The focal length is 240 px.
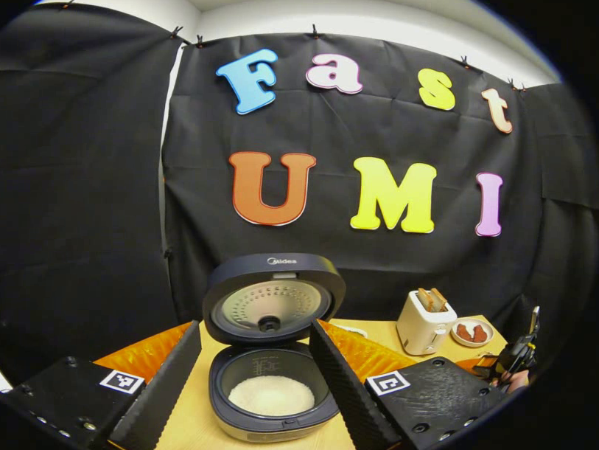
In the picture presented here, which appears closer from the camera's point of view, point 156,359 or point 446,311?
point 156,359

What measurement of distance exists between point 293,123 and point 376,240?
579 millimetres

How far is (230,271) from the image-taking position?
10.71 inches

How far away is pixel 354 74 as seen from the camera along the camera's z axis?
2.441ft

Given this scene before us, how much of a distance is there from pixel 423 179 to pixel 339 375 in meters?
0.887

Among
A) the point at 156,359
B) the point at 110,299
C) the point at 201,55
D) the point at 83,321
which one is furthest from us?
the point at 201,55

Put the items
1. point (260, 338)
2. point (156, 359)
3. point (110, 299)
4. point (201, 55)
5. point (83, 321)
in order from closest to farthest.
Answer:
point (156, 359), point (260, 338), point (83, 321), point (110, 299), point (201, 55)

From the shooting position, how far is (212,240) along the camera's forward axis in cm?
84.3

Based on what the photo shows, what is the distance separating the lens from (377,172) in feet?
2.668

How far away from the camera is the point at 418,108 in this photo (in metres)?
0.747

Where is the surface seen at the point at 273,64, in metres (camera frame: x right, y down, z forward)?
(-0.076, -0.751, 0.754)

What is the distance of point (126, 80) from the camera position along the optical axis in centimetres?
49.4

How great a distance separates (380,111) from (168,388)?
3.225 ft

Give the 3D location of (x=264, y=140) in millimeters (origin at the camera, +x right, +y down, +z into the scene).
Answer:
(-124, -357, 818)

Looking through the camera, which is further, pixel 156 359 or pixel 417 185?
pixel 417 185

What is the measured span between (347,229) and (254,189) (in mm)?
378

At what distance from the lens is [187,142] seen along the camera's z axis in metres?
0.796

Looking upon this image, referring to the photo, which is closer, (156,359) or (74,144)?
(156,359)

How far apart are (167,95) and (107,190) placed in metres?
0.544

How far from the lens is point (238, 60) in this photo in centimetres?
74.4

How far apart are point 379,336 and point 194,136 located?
1057mm

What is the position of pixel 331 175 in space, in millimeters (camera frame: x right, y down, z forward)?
(120, -198, 825)

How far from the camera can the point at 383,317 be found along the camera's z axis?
2.781 feet
